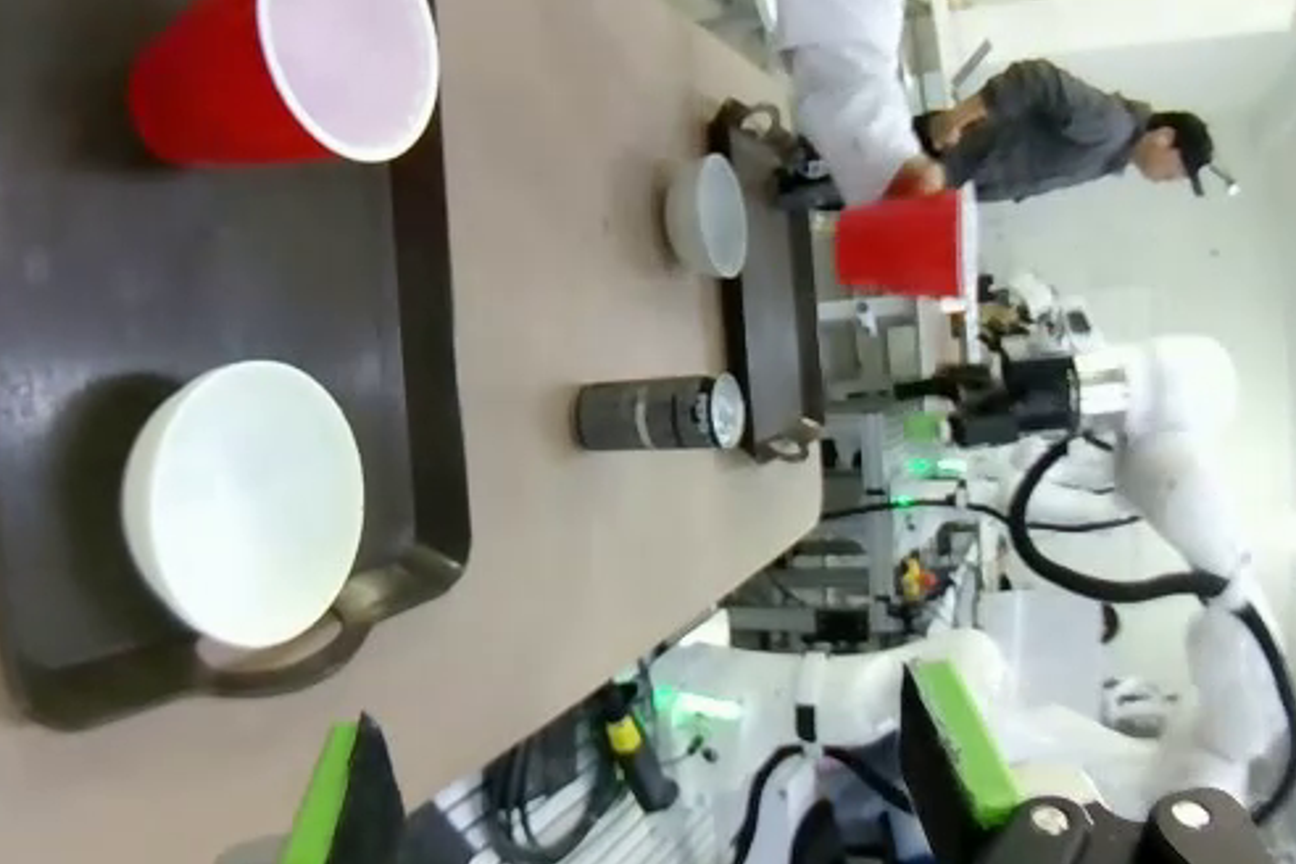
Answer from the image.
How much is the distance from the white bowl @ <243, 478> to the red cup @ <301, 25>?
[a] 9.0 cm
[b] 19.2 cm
[b]
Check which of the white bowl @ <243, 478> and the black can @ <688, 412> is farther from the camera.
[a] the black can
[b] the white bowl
[a]
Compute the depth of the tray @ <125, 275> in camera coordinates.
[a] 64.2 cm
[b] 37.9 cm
[b]
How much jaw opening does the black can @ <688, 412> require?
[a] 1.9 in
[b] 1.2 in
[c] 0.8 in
[a]
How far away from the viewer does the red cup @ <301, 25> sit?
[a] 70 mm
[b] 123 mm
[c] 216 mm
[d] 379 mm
[d]
